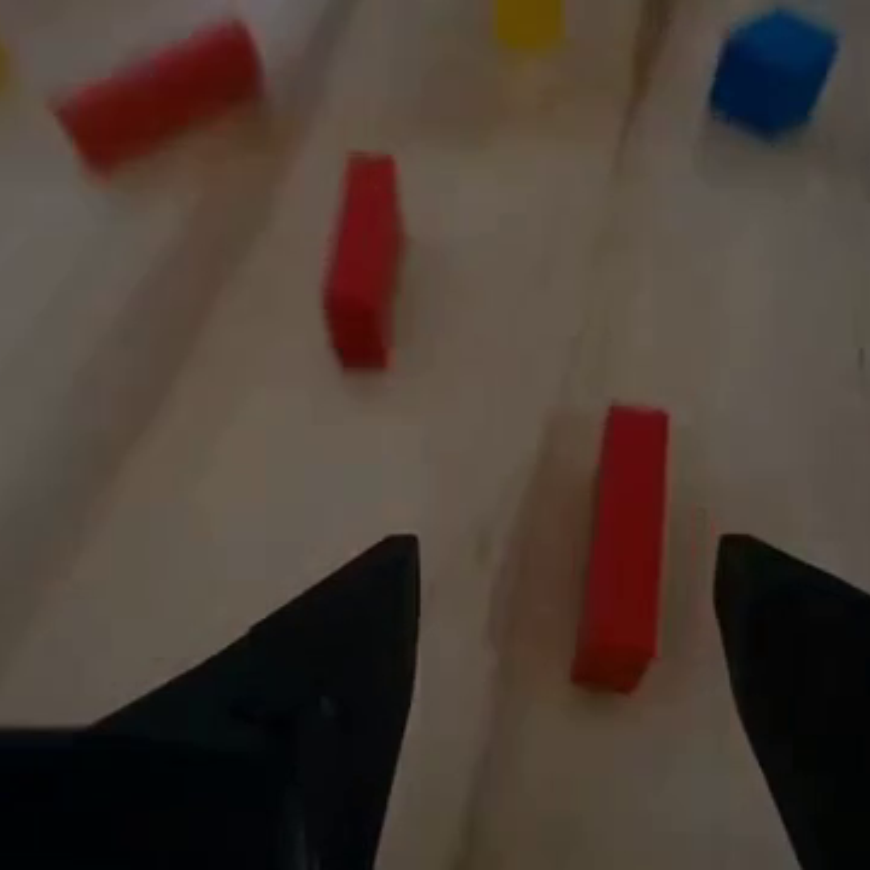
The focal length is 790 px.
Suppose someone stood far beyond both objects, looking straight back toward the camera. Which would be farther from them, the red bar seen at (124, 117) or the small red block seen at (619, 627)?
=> the small red block
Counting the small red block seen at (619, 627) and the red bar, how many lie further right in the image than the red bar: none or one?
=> one
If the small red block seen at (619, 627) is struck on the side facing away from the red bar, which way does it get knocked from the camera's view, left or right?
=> left
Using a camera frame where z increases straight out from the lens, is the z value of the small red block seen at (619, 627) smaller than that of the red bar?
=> yes
